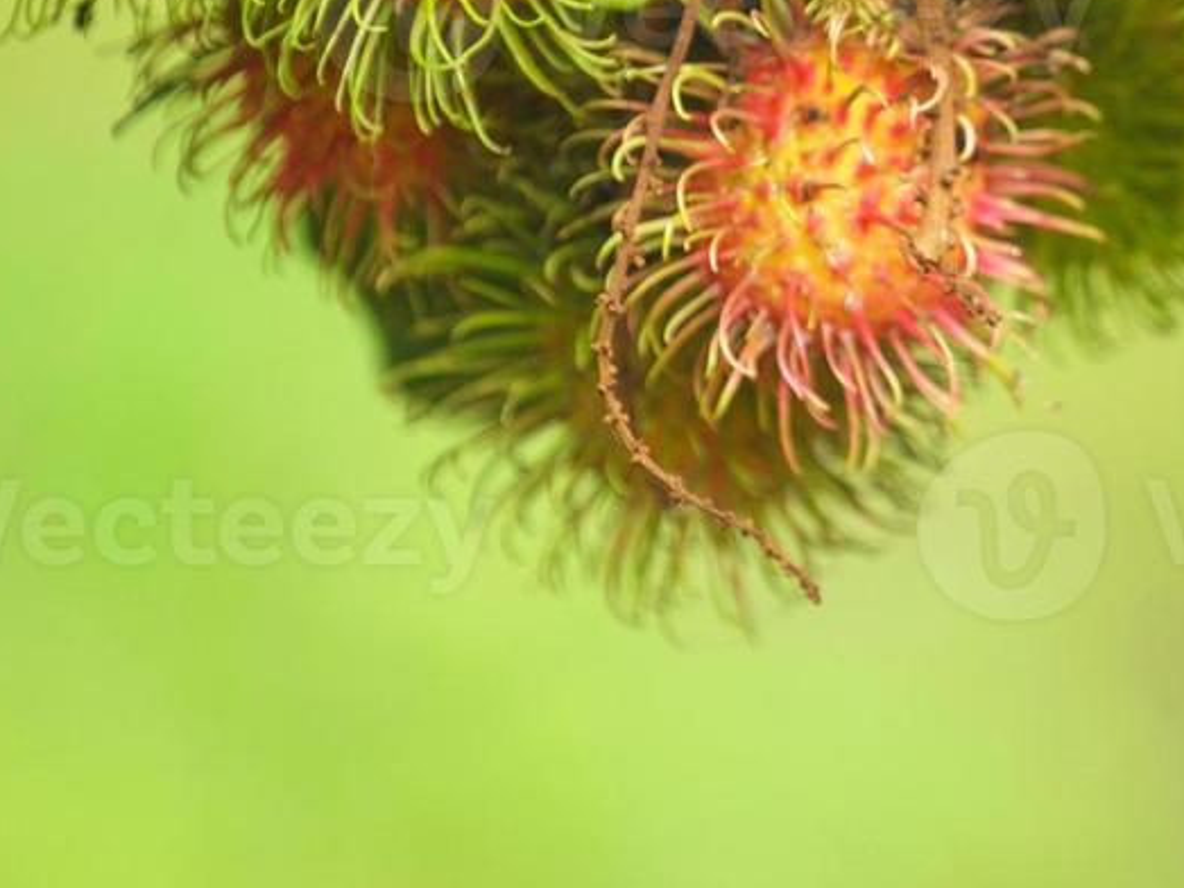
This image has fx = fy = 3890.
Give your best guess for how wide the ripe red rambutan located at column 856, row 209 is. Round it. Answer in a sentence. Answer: The ripe red rambutan located at column 856, row 209 is approximately 4 cm in width.
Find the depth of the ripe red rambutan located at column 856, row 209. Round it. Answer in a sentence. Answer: The ripe red rambutan located at column 856, row 209 appears at a camera distance of 35 cm.
